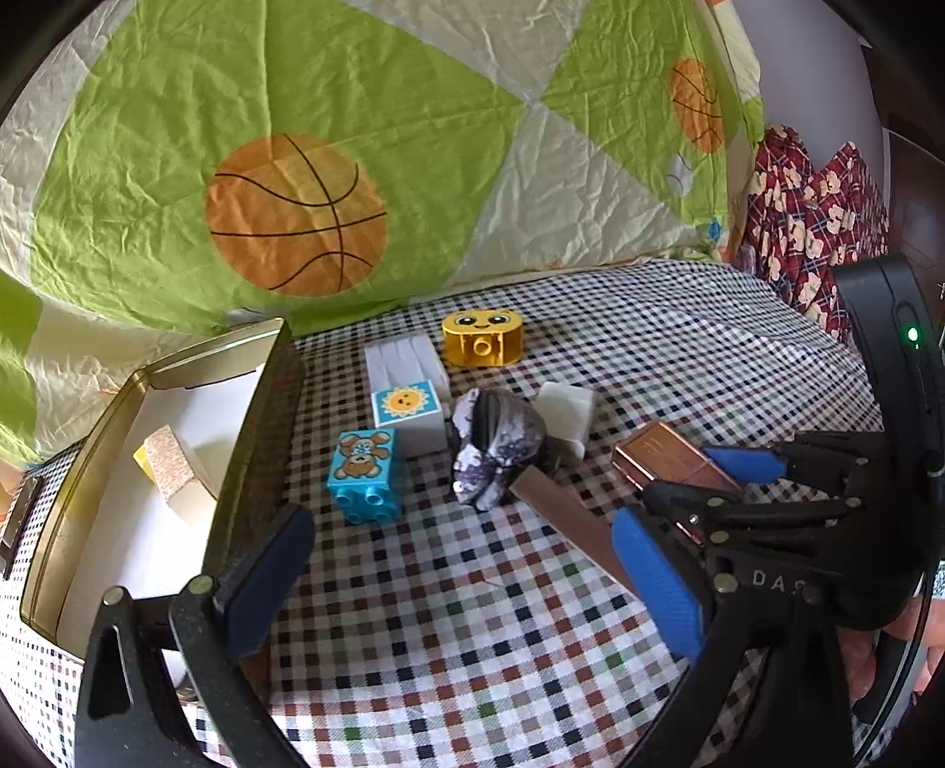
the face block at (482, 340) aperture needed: 6 cm
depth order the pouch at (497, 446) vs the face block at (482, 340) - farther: the face block
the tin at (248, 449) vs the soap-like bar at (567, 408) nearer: the tin
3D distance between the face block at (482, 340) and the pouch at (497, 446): 13 cm
